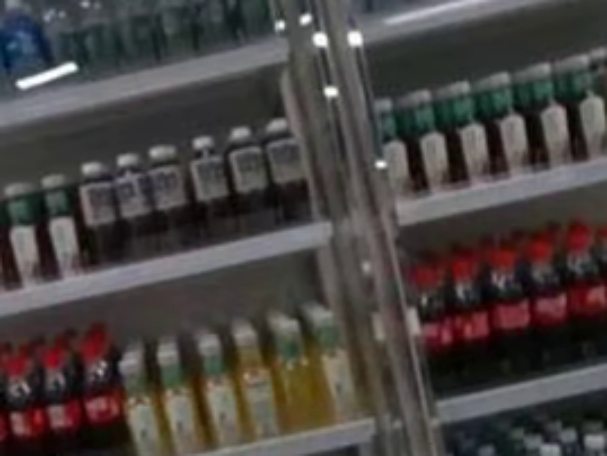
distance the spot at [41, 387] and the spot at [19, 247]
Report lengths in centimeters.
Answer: 26
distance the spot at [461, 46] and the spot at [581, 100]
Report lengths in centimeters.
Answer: 31
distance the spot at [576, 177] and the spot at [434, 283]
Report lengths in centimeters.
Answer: 30
